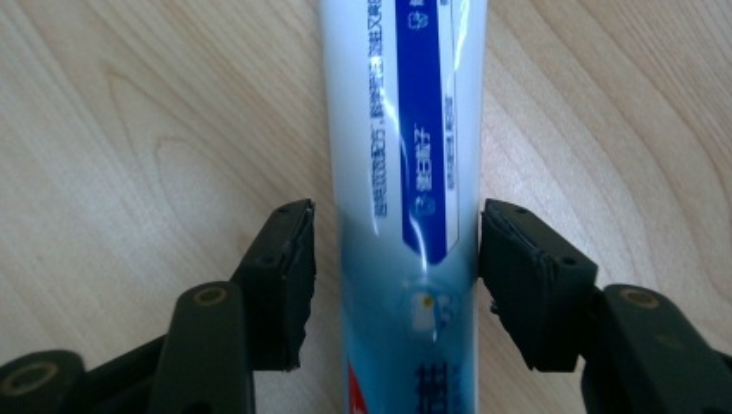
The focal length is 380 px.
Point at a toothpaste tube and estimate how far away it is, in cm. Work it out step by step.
Pixel: (401, 173)
Edge pixels: (337, 207), (477, 207)
Span in pixels = 477 - 337 = 140 px
Real span ≈ 3.2 cm
Distance from the camera = focal length × real span / span in pixels = 380 × 3.2 / 140 = 8.7 cm
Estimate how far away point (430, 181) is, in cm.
9.4
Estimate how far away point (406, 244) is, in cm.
8.0
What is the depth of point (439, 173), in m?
0.09
